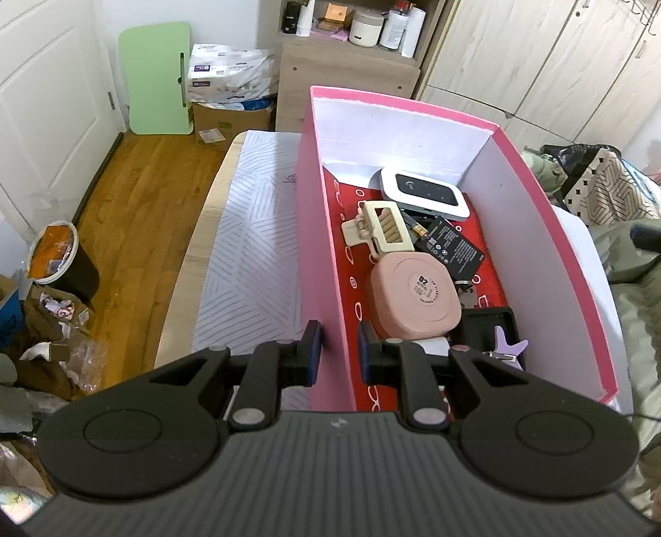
Operator: What's the distance from my viewpoint to the spot at pixel (188, 492), in millimetres?
Robot: roughly 37 millimeters
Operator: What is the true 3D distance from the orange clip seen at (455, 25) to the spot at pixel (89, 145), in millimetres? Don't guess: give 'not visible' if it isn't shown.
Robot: not visible
Operator: Give a pixel on a white router, and its distance along the optical axis in millimetres. Don't guess: give 'not visible' if it isn't shown.
Robot: (425, 192), 308 millimeters
Operator: Out of the spot at pixel (515, 267) and the pink compact, which is closer in? Don't guess: give 'not visible' if it isn't shown.
Robot: the pink compact
Operator: Order the spot at pixel (510, 245) and the spot at pixel (519, 344) by distance to the camera: which is closest?
Robot: the spot at pixel (519, 344)
